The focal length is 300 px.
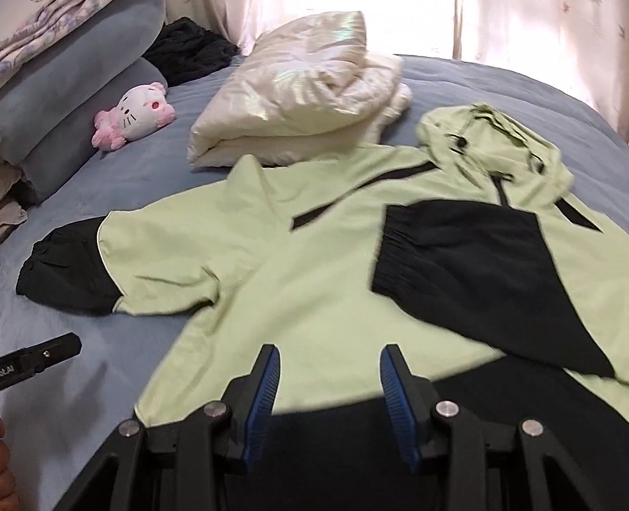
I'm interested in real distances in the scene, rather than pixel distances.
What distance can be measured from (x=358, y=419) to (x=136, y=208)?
408 millimetres

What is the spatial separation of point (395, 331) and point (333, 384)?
0.202 feet

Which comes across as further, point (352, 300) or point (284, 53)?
point (284, 53)

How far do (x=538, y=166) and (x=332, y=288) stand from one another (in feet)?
1.168

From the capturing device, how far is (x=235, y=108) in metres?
0.346

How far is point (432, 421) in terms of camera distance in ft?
0.222

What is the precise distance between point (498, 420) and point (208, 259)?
27.2 cm

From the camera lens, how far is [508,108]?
0.520 m

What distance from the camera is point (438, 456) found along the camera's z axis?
2.25 inches

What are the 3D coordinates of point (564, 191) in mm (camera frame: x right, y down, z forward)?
(352, -99, 303)

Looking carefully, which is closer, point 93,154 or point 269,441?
point 269,441

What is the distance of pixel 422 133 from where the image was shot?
37.0 centimetres

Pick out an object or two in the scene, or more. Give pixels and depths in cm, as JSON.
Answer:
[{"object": "dark crumpled cloth", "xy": [193, 51], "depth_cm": 94.2}, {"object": "folded cream-coloured shiny puffer garment", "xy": [300, 100], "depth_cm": 31.3}, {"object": "blue-grey bed", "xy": [499, 85], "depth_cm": 64.8}]

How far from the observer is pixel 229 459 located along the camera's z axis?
59 millimetres

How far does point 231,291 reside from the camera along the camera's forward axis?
23.9 cm

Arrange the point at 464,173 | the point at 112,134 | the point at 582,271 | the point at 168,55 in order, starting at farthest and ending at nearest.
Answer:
the point at 168,55
the point at 112,134
the point at 464,173
the point at 582,271

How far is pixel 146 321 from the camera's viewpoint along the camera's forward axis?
0.797 ft

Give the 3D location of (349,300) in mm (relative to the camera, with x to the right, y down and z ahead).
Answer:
(28, 36, 233)
